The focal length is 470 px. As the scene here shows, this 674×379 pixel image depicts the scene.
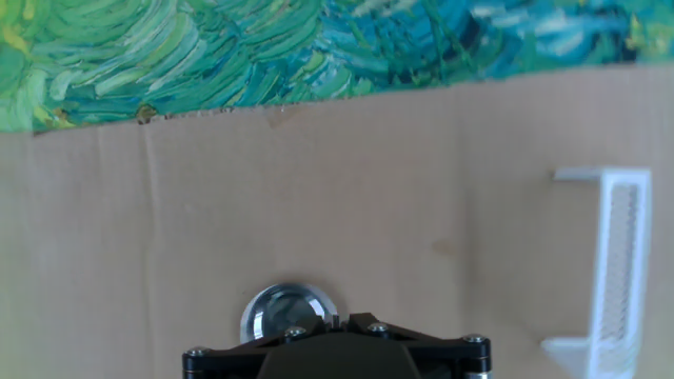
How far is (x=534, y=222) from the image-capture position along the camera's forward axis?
306 millimetres

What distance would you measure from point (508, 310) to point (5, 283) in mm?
328

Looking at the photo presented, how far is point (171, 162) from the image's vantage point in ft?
1.006

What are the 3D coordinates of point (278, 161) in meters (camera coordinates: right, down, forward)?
(-0.040, -0.022, 0.306)

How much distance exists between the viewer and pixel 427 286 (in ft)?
1.014

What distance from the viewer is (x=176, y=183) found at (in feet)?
1.007

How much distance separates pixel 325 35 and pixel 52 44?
176 mm

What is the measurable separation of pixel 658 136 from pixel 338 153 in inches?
8.02

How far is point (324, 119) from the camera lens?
305mm

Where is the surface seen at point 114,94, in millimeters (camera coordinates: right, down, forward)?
(-146, -66, 308)

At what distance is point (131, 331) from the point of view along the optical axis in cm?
31.2

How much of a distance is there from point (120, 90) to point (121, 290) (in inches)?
5.09

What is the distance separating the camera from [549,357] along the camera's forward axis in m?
0.311

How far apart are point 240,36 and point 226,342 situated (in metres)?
0.199

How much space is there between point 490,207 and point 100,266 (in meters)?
0.255

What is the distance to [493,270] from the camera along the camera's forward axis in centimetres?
30.8

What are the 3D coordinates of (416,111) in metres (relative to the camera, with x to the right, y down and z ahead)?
(0.048, -0.055, 0.305)

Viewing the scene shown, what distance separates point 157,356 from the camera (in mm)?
314
